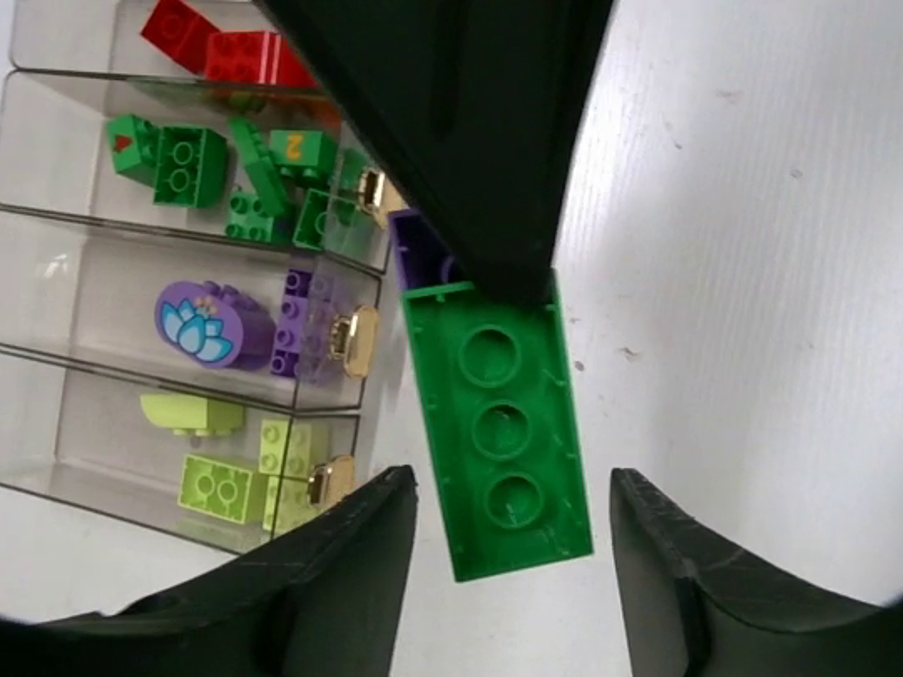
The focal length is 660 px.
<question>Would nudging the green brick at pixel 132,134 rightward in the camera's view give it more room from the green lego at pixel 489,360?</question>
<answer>no</answer>
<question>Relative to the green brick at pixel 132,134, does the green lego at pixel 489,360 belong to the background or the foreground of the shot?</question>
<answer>the foreground</answer>
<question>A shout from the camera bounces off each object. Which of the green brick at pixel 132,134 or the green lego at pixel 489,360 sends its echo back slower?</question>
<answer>the green brick</answer>
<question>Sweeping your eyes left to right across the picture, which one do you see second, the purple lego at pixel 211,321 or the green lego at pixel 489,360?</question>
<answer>the green lego</answer>
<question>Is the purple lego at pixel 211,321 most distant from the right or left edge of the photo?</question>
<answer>right</answer>
